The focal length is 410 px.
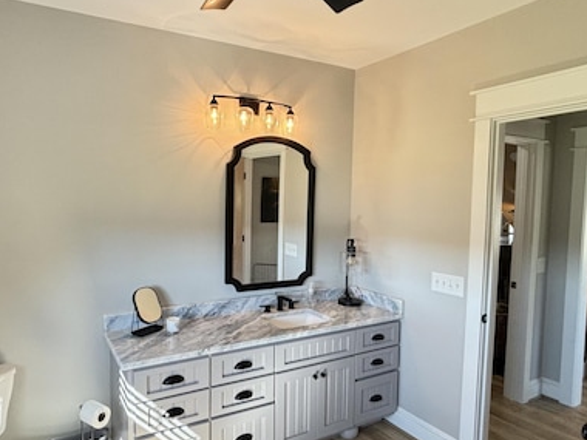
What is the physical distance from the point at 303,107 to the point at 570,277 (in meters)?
2.42

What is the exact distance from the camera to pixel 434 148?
107 inches

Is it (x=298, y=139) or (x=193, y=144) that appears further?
(x=298, y=139)

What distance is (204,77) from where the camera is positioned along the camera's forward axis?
2566mm

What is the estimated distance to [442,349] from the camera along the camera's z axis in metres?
2.70

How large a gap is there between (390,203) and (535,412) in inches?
76.7

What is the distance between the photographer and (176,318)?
2.33 m

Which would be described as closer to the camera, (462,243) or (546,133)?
(462,243)

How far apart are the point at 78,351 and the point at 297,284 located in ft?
5.05

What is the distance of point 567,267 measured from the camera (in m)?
3.41

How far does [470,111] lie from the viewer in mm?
2530

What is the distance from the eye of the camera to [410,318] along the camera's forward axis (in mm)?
2896

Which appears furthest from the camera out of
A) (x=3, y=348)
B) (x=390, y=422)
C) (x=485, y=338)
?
(x=390, y=422)

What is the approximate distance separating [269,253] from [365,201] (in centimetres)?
86

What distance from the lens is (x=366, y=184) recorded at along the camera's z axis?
10.5 ft

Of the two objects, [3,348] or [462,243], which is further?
[462,243]

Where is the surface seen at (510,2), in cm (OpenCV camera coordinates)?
(108, -111, 225)

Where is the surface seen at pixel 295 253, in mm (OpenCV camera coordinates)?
(-5, 254, 3036)

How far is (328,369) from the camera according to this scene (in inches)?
102

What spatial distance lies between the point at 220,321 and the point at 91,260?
871 mm

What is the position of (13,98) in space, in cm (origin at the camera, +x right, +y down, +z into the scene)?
(-147, -64, 196)

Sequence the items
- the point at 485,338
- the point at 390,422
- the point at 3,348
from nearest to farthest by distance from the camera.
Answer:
the point at 3,348
the point at 485,338
the point at 390,422

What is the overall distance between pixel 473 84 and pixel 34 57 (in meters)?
2.44
